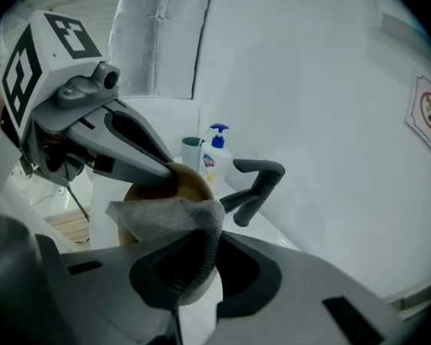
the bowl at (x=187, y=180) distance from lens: 11 centimetres
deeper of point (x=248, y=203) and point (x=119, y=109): Point (x=248, y=203)
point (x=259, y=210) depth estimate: 34 centimetres
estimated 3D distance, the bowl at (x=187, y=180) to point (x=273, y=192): 27 centimetres
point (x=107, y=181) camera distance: 28 centimetres
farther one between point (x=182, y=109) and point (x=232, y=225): Point (x=182, y=109)
